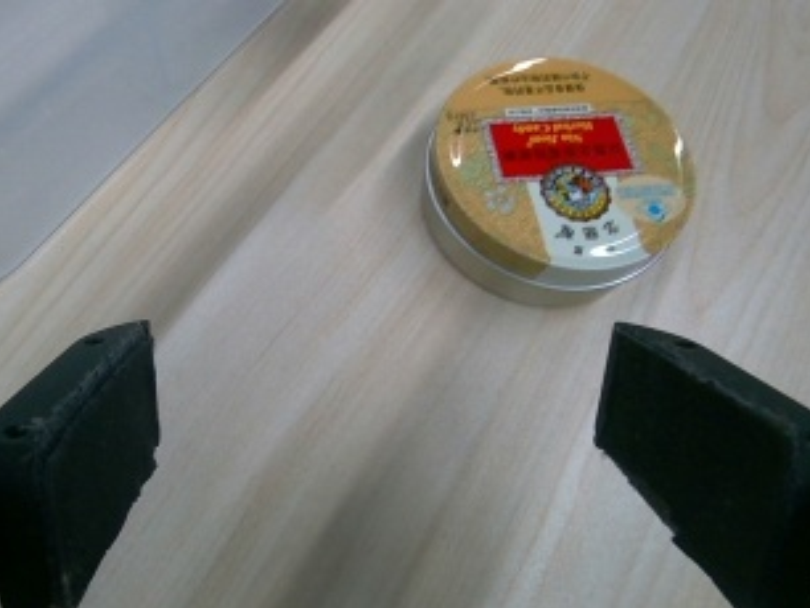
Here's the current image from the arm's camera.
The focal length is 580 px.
Query: The round tin at <559, 173>: how wide, in millimetres? Digits only.
Result: 69
